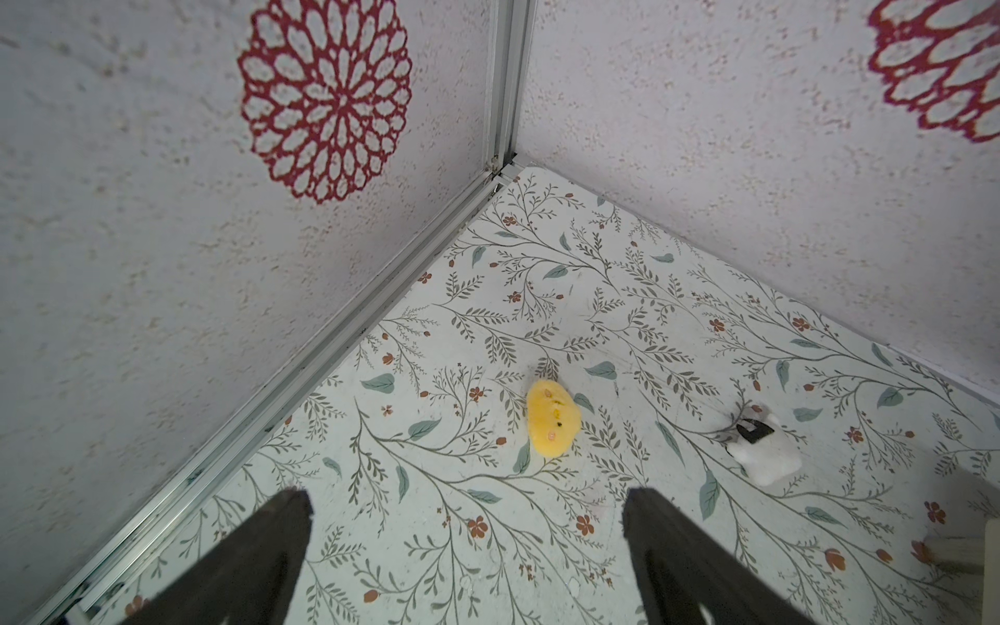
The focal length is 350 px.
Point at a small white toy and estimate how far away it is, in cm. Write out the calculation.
Pixel: (765, 450)
Endpoints: (742, 465), (785, 432)
Apparent span = √((785 - 742)² + (465 - 432)²) = 54 px
True span ≈ 4.6 cm
Distance = focal length · true span / apparent span = 350 · 4.6 / 54 = 29.8 cm
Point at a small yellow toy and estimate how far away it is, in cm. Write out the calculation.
Pixel: (553, 413)
Endpoints: (527, 419), (580, 419)
Apparent span = 580 - 527 = 53 px
True span ≈ 4.7 cm
Distance = focal length · true span / apparent span = 350 · 4.7 / 53 = 31.0 cm
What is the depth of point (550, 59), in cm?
43.2
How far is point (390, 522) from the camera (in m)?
0.289
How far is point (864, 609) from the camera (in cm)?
26.8
